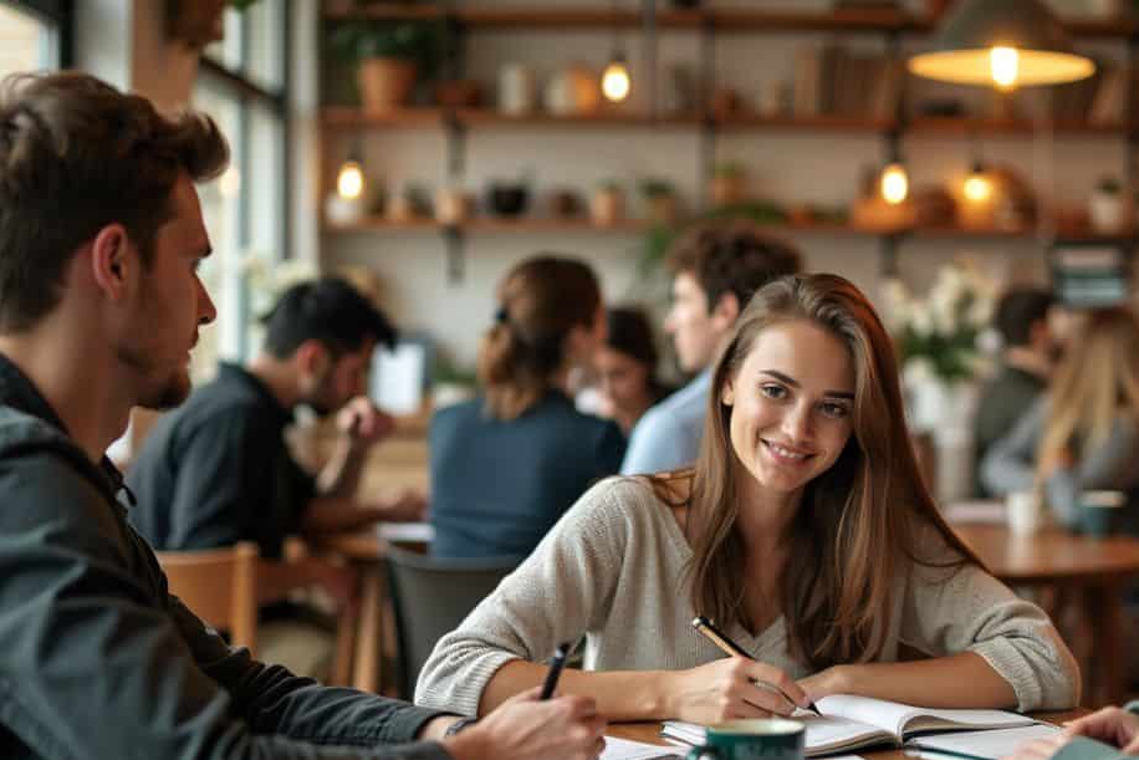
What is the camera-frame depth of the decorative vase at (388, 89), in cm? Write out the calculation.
Opposite edges: (355, 79), (415, 79)
Real size parallel to the image plane ~ 24.7 cm
Size in the image = 415 - 355 = 60 px
Focal length ~ 1610 px
Distance from the camera = focal length * real size / size in the image = 1610 * 24.7 / 60 = 662.8 cm
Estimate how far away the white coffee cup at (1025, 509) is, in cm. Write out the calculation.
Opposite edges: (1025, 489), (1025, 536)
Real size parallel to the image plane ~ 12.7 cm
Size in the image = 536 - 489 = 47 px
Distance from the camera = focal length * real size / size in the image = 1610 * 12.7 / 47 = 435.0 cm
